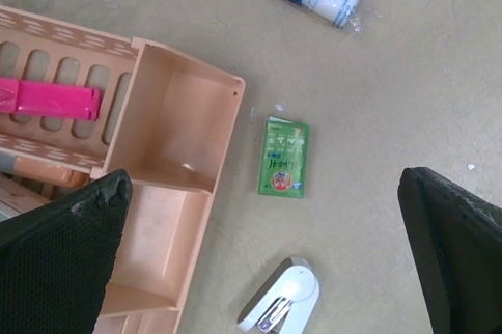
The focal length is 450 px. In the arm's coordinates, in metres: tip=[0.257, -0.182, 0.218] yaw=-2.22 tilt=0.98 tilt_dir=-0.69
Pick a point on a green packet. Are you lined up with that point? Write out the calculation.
Green packet: at (283, 156)
Spot straight below the gripper: (269, 173)
Gap right in the picture ≈ 0.011 m
Gap up in the picture ≈ 0.012 m
Picture right, in the arm's axes = (cos(yaw), sin(yaw)) = (cos(-2.22), sin(-2.22)) = (-0.605, -0.797)
Picture up, in the arm's axes = (-sin(yaw), cos(yaw)) = (0.797, -0.605)
Move = gap right × picture right + gap up × picture up = 0.011 × (-0.605, -0.797) + 0.012 × (0.797, -0.605) = (0.003, -0.016) m
New position = tip + move = (0.257, -0.182) + (0.003, -0.016) = (0.260, -0.198) m
Length of the move = √(0.003² + (-0.016)²) = 0.016 m
Lined up (within 0.02 m)? 0.016 < 0.02, so yes
